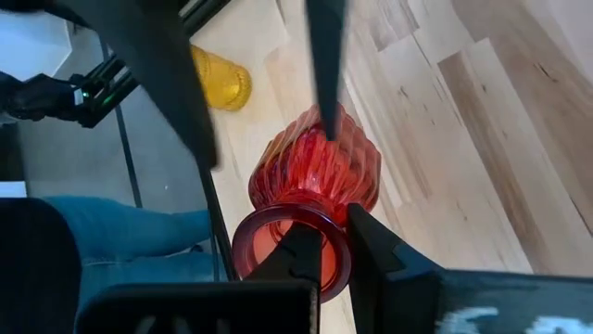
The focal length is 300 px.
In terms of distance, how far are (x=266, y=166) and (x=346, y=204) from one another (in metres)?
0.04

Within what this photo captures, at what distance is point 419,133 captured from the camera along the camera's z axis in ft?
0.94

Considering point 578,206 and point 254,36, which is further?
point 254,36

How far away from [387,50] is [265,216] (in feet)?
0.88

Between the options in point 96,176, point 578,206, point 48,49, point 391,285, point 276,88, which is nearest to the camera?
point 391,285

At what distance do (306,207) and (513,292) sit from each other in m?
0.06

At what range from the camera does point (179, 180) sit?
174.5 centimetres

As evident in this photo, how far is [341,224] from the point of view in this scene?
0.09 m

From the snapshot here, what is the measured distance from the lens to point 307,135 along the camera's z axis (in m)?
0.12

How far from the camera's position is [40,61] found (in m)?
2.59

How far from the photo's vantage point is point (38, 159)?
9.206 ft

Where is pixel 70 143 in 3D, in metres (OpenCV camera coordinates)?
(-1.926, -0.201, 2.475)

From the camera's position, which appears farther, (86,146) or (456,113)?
(86,146)

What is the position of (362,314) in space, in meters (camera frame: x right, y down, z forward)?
(0.015, 0.035, 0.072)

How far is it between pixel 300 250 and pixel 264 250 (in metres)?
0.03

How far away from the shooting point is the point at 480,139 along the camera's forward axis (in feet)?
0.86

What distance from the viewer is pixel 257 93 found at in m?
0.39

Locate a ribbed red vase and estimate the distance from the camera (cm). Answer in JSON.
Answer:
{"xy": [315, 167], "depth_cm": 11.3}
